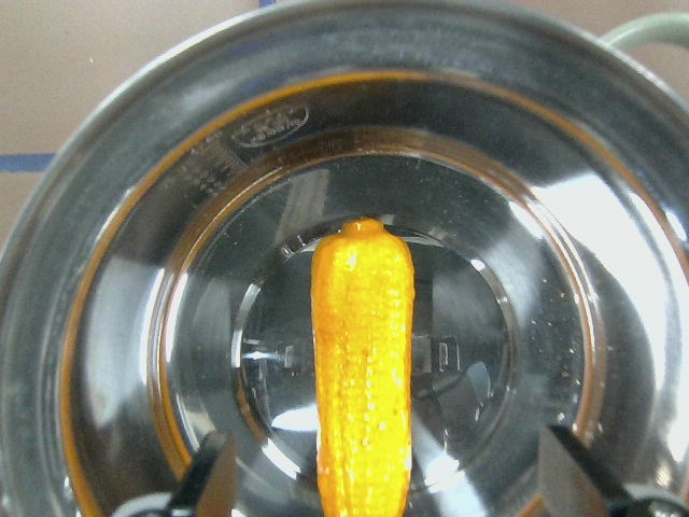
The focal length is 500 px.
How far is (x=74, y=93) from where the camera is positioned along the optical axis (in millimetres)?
295

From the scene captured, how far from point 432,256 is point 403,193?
0.04 m

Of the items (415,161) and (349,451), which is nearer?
(349,451)

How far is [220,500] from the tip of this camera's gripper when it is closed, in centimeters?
5.5

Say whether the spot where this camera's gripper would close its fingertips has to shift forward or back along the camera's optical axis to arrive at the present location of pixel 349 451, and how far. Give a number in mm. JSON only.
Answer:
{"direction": "forward", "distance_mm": 52}

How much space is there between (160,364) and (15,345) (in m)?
0.08

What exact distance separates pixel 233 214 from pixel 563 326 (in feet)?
0.53

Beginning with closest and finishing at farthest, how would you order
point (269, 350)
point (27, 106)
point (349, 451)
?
point (349, 451) < point (269, 350) < point (27, 106)

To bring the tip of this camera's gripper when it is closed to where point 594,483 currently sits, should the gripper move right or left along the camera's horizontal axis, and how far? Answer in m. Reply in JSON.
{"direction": "right", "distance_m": 0.045}

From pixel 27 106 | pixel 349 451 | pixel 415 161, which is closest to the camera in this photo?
pixel 349 451

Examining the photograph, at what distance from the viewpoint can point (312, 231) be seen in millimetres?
251

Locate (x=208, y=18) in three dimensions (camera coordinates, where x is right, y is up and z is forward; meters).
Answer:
(-0.085, 0.141, 0.296)

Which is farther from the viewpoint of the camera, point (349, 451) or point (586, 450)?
point (349, 451)

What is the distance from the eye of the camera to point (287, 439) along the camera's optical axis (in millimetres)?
251

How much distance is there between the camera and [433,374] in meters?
0.25

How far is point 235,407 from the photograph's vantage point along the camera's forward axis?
0.25 meters

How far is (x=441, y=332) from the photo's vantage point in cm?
24.9

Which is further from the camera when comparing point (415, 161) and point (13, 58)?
point (13, 58)

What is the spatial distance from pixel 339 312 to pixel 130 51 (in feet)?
0.69

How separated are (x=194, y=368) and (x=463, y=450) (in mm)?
138

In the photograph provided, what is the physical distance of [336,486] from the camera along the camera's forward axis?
214mm

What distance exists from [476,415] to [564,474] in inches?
4.77

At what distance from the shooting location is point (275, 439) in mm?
251

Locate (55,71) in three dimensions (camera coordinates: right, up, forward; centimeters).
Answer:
(-17.6, 10.9, 29.5)

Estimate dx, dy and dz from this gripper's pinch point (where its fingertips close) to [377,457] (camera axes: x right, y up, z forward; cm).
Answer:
(0.0, -2.6, 5.2)

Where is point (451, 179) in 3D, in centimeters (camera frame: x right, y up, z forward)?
(4.7, 3.6, 23.4)

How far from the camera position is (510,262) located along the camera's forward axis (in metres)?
0.24
